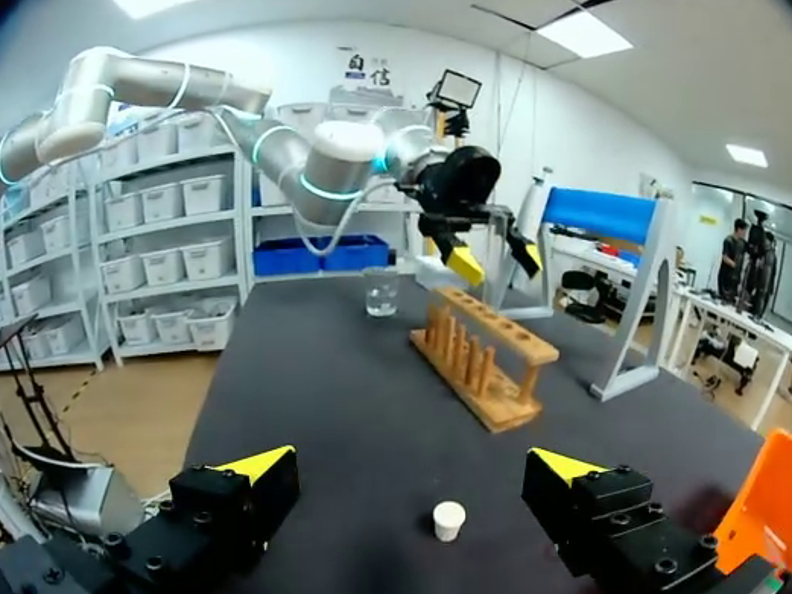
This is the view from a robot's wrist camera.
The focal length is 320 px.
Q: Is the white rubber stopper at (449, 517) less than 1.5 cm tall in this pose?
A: No
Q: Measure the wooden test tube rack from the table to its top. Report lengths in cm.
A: About 8.4 cm
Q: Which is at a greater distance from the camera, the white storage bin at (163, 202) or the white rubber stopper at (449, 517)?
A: The white storage bin
